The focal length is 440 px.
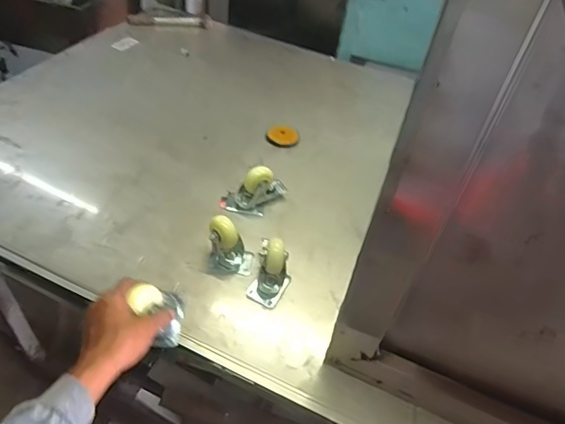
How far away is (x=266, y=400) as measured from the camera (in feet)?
4.531

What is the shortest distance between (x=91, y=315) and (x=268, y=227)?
50.5cm

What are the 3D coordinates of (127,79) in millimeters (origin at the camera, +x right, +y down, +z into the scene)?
(-439, -373, 1256)

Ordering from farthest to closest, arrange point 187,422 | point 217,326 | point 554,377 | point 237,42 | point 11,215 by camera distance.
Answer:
1. point 237,42
2. point 187,422
3. point 11,215
4. point 217,326
5. point 554,377

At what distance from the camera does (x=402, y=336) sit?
688 mm

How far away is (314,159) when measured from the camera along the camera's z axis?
1181mm

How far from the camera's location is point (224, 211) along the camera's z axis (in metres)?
1.014

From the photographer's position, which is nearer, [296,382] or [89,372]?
[89,372]

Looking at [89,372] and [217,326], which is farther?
[217,326]

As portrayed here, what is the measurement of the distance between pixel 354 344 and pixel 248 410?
2.615 ft

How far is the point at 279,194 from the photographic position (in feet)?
3.499

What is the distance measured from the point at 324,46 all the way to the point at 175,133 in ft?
3.195

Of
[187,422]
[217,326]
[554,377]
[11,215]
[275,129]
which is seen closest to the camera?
[554,377]

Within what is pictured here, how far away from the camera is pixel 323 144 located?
4.019 ft

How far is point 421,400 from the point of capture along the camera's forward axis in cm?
75.4

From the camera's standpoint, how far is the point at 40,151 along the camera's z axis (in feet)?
3.453

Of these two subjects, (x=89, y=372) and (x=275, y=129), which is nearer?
(x=89, y=372)

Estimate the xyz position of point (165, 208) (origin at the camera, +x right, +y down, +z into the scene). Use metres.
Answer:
(-0.256, -0.007, 0.973)

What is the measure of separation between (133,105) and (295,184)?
48.8cm

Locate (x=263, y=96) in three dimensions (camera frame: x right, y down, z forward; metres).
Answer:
(-0.056, -0.347, 1.340)

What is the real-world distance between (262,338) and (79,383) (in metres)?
0.395

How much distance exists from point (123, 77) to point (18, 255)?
2.035ft

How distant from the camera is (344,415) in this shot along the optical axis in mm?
762
